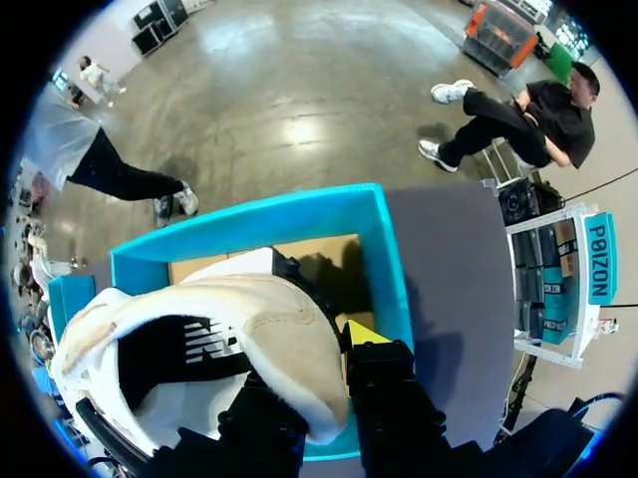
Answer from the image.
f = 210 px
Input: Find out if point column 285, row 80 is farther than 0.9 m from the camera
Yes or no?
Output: Yes.
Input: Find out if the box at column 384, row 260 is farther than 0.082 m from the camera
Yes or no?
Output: Yes.
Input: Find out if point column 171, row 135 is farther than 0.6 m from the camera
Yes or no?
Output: Yes.
